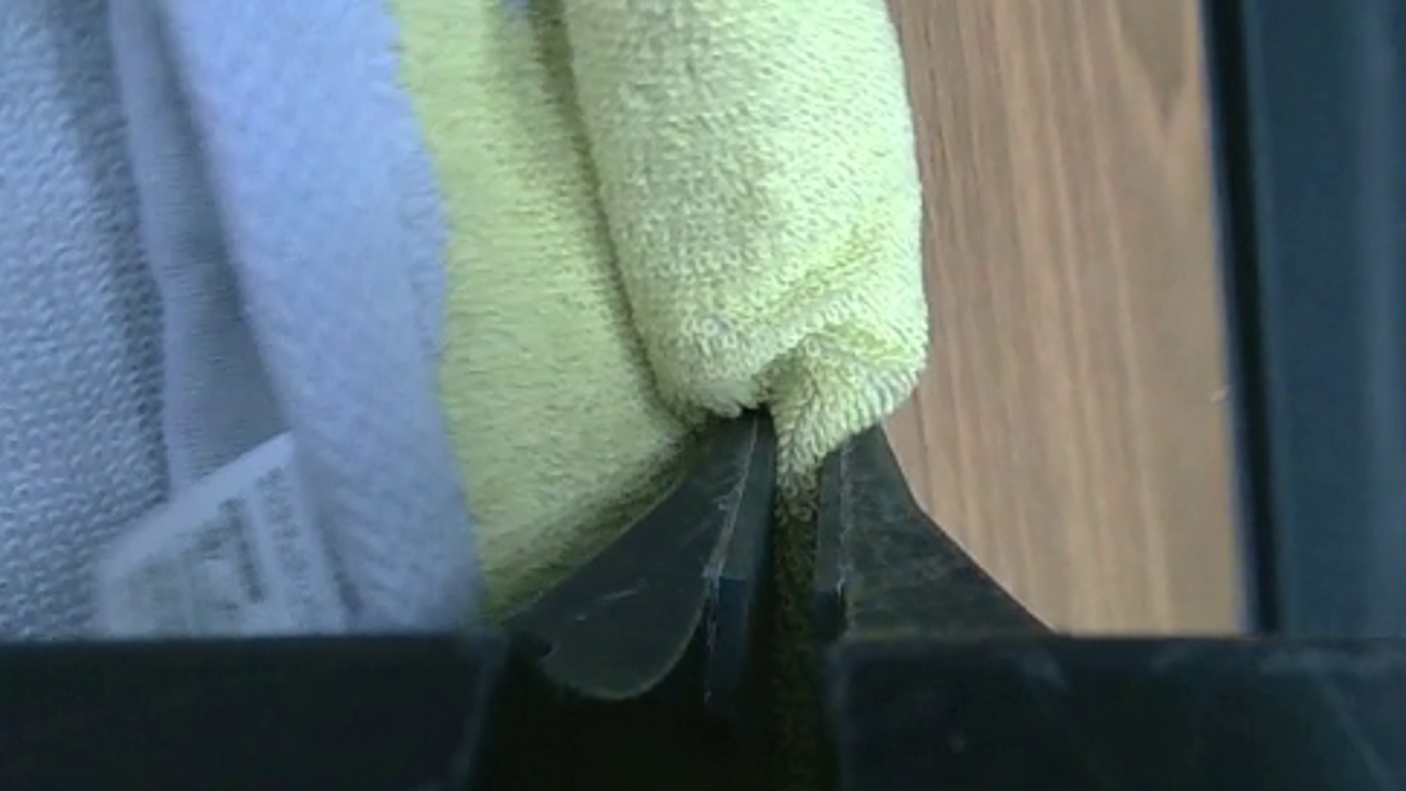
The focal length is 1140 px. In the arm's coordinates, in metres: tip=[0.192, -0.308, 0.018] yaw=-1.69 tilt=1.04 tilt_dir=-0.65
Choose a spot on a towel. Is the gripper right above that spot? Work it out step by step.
Towel: at (465, 157)
Where the gripper would land: (748, 418)
Offset right in the image: about -0.048 m
Offset up in the image: about 0.033 m
Image right, in the arm's axes = (cos(yaw), sin(yaw)) = (cos(-1.69), sin(-1.69)) = (-0.119, -0.993)
Image up, in the arm's axes = (-sin(yaw), cos(yaw)) = (0.993, -0.119)
Move = offset right * image right + offset up * image up = -0.048 * (-0.119, -0.993) + 0.033 * (0.993, -0.119) = (0.038, 0.044) m
Target = tip + move = (0.192, -0.308) + (0.038, 0.044) = (0.230, -0.264) m
Distance to move = sqrt(0.038^2 + 0.044^2) = 0.058 m
Lined up (within 0.02 m)? 0.058 >= 0.02, so no
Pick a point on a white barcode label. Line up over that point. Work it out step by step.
White barcode label: at (233, 563)
Where the gripper would land: (748, 418)
Offset right in the image: about -0.070 m
Offset up in the image: about -0.003 m
Image right, in the arm's axes = (cos(yaw), sin(yaw)) = (cos(-1.69), sin(-1.69)) = (-0.119, -0.993)
Image up, in the arm's axes = (-sin(yaw), cos(yaw)) = (0.993, -0.119)
Move = offset right * image right + offset up * image up = -0.070 * (-0.119, -0.993) + (-0.003) * (0.993, -0.119) = (0.005, 0.070) m
Target = tip + move = (0.192, -0.308) + (0.005, 0.070) = (0.197, -0.238) m
Distance to move = sqrt(0.005^2 + 0.070^2) = 0.070 m
Lined up before the move (within 0.02 m)? 0.070 >= 0.02, so no
